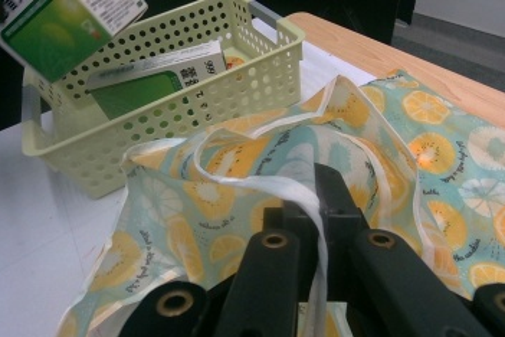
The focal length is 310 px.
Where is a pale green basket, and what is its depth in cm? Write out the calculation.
Location: (79, 140)
Edges: (23, 151), (298, 29)
Apparent size = √((298 - 23)² + (151 - 29)²) = 301 px
Actual size ≈ 29.3 cm
Depth = focal length × actual size / apparent size = 310 × 29.3 / 301 = 30.2 cm
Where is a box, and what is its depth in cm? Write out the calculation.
Location: (127, 87)
Edges: (96, 99), (221, 46)
Apparent size = √((221 - 96)² + (99 - 46)²) = 136 px
Actual size ≈ 13.8 cm
Depth = focal length × actual size / apparent size = 310 × 13.8 / 136 = 31.5 cm
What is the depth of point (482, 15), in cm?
145.1
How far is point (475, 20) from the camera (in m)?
1.486
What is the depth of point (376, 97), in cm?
34.9
